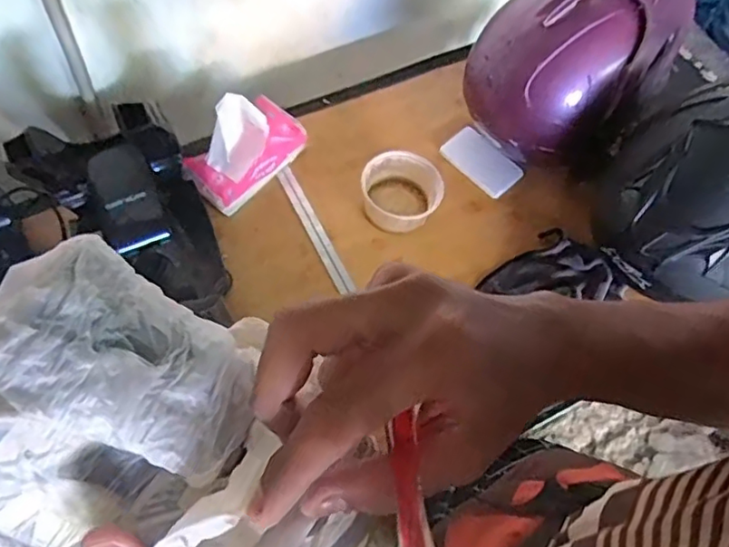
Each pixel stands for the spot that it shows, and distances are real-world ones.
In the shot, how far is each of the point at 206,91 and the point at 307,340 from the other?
32.51 inches

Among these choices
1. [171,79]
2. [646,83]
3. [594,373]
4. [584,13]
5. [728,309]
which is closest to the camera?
[594,373]

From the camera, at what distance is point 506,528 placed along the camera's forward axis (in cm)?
45.0

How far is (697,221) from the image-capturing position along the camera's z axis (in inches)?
24.96

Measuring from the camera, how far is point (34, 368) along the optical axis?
7.60 inches

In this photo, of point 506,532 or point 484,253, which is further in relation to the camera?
point 484,253

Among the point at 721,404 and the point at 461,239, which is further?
the point at 461,239

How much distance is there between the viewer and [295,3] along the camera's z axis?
0.934 metres

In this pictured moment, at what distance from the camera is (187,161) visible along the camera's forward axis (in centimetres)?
83.4

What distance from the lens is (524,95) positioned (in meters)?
0.759

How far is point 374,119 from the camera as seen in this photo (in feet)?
3.154

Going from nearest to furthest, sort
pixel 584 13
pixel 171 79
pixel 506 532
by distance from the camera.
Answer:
1. pixel 506 532
2. pixel 584 13
3. pixel 171 79

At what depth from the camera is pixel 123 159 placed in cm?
78.1

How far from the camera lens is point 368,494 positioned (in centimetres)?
21.2

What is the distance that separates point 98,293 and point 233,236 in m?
0.638

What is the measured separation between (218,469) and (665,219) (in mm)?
585

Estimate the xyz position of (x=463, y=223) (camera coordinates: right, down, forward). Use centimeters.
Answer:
(14.6, -7.4, 87.2)

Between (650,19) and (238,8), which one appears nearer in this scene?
(650,19)

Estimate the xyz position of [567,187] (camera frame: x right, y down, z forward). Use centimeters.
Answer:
(30.8, -13.2, 90.1)

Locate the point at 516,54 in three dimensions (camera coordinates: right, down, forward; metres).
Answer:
(0.196, -0.282, 0.763)

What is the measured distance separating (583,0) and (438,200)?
30.1cm

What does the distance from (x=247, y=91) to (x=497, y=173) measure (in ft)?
1.406

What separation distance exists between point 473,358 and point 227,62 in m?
0.843
